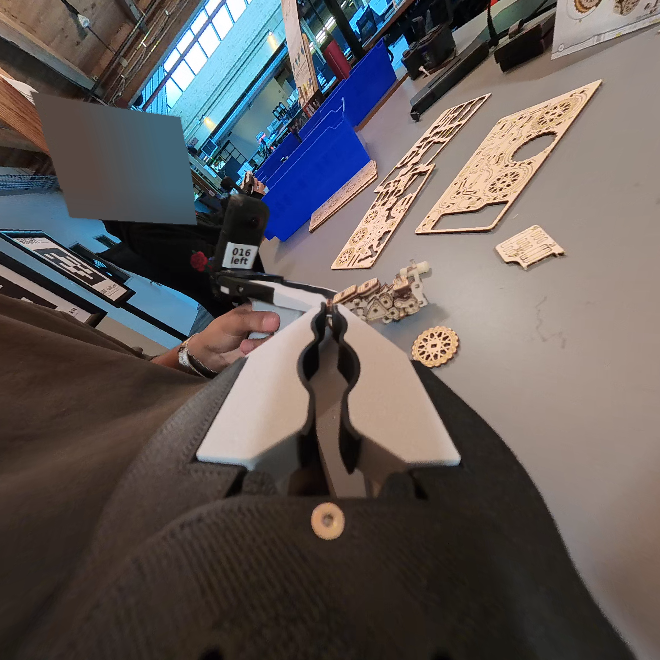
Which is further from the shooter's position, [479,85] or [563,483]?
[479,85]

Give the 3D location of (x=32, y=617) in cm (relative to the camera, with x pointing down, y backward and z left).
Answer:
(12.8, -12.3, 13.3)

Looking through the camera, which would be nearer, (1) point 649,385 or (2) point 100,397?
(1) point 649,385

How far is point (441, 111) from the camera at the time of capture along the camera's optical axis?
1.500ft

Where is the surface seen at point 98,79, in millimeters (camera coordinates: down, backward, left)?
(-3864, -4279, 3583)

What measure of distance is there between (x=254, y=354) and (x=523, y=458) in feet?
0.436

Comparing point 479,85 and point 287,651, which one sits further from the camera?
point 479,85

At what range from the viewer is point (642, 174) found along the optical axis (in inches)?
6.61

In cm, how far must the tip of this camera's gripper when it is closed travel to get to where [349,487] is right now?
12.4

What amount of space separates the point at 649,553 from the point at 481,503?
94 mm

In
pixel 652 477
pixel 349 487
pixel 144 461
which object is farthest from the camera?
pixel 349 487

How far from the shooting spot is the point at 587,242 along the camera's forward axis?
0.551 feet

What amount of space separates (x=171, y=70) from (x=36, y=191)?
3109 millimetres

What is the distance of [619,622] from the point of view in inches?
3.54

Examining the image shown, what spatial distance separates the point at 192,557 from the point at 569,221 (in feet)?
0.831

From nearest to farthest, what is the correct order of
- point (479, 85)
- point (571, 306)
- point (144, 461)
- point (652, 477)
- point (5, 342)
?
point (144, 461)
point (652, 477)
point (571, 306)
point (5, 342)
point (479, 85)

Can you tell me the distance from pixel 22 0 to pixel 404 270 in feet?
17.737

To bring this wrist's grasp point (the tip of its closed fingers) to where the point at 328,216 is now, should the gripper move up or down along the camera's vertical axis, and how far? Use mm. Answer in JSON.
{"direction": "up", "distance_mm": 207}

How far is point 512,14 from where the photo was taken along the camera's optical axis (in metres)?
0.486

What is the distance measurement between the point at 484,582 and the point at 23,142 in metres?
6.171

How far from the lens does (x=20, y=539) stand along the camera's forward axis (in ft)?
0.448

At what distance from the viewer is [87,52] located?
158.39 inches

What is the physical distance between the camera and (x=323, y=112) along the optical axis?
0.803 m

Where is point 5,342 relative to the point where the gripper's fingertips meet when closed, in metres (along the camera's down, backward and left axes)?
(0.024, -0.061, 0.250)

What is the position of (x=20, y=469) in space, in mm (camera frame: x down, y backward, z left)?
(82, -163, 183)

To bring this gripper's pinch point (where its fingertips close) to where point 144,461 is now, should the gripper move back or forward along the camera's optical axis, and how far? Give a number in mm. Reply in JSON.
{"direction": "back", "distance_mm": 89}

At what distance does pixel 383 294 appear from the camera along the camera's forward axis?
214 mm
